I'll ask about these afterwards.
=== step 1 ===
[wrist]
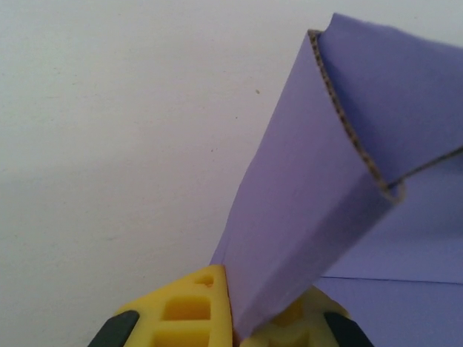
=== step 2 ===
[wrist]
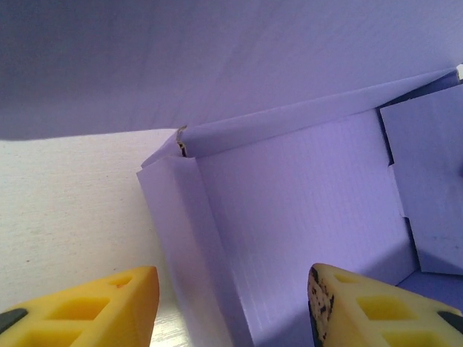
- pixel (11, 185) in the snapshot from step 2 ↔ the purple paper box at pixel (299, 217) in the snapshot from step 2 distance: 12 centimetres
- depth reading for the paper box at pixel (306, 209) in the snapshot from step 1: 5 centimetres
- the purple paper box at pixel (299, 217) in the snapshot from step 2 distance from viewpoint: 14 centimetres
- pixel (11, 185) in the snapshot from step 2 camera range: 9 centimetres
